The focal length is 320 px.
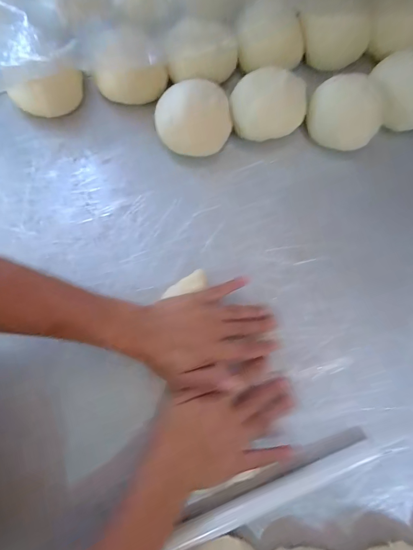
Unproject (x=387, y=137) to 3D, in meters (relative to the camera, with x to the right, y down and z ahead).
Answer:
(0.234, -0.177, 0.414)

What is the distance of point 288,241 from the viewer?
39.8 cm

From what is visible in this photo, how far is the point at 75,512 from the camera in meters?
0.331

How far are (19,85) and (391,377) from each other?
548 millimetres

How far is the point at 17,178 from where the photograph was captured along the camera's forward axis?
41.8 cm

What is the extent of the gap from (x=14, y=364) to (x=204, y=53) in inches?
17.50

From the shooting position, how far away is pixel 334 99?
0.404 m

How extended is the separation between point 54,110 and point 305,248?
0.377m

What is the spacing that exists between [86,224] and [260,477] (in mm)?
354

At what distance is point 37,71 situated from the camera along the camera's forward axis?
36.2 centimetres

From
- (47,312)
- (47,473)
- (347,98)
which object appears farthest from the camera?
(347,98)

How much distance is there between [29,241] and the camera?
0.401 metres

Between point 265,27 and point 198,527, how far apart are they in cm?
56.9

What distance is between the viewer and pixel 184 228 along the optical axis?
0.405 metres

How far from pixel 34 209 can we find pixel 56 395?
23.3 centimetres

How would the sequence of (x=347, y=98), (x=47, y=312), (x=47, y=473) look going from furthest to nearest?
(x=347, y=98)
(x=47, y=473)
(x=47, y=312)

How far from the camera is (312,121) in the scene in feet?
1.356

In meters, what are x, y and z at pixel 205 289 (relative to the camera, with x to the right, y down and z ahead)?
(-0.001, 0.017, 0.356)

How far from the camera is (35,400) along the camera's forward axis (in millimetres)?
376

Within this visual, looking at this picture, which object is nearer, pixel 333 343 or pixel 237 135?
pixel 333 343

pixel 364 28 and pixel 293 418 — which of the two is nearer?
pixel 293 418

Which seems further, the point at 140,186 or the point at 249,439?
the point at 140,186

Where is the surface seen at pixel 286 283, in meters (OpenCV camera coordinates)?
(0.097, 0.010, 0.388)
